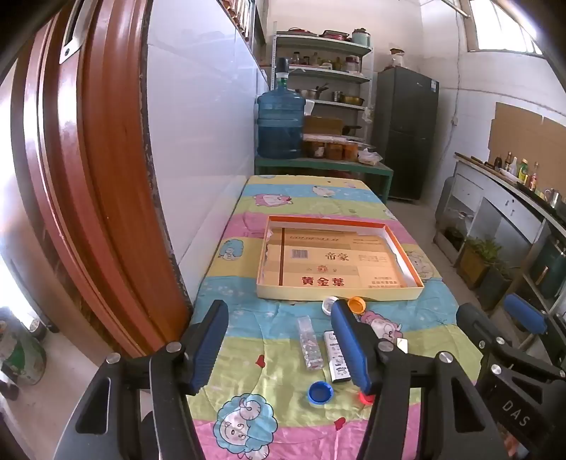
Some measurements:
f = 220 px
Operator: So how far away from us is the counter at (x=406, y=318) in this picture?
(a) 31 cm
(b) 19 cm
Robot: (a)
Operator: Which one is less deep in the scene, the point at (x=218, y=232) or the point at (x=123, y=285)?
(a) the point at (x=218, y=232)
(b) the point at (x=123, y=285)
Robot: (b)
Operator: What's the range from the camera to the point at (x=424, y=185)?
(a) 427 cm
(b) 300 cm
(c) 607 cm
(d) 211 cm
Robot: (d)
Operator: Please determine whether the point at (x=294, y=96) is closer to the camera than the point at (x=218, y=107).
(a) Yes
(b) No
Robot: (b)
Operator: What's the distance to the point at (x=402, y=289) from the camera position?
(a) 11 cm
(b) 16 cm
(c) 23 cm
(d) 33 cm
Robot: (d)
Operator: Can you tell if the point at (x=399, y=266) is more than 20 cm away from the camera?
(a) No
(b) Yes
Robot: (b)
